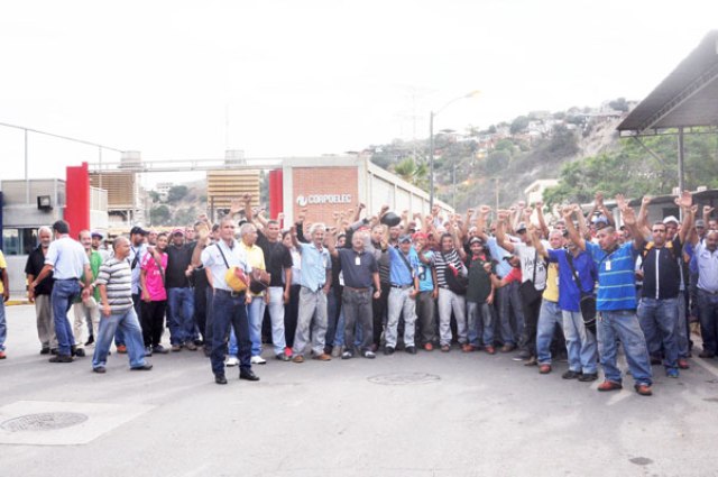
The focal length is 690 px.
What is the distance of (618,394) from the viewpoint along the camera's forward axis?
7398mm

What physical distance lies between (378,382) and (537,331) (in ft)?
7.41

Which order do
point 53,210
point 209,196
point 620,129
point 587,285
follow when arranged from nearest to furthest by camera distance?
1. point 587,285
2. point 620,129
3. point 53,210
4. point 209,196

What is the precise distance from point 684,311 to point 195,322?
731 centimetres

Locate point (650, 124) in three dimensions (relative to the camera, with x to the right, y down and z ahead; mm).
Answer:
(8383, -3295, 20000)

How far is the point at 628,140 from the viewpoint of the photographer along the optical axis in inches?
1762

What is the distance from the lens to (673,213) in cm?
2003

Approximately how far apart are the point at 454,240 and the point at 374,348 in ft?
7.02

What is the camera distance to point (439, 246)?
11.0m

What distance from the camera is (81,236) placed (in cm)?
1177

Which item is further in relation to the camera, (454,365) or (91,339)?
(91,339)

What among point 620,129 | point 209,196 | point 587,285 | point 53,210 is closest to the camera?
point 587,285

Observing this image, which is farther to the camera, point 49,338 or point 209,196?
point 209,196

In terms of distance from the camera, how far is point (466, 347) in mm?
10586

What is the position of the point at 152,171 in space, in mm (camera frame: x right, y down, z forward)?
(-9509, -3092, 31906)

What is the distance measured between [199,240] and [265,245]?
43.3 inches

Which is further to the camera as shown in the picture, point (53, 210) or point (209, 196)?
point (209, 196)

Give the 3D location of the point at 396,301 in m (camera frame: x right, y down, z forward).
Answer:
(0.57, 0.96, 10.62)

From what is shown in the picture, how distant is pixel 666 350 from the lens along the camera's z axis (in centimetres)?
838

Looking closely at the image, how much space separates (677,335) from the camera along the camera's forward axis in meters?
8.48

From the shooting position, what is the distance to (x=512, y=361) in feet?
31.6

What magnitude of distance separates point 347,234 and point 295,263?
96 centimetres

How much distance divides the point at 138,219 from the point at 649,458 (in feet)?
148
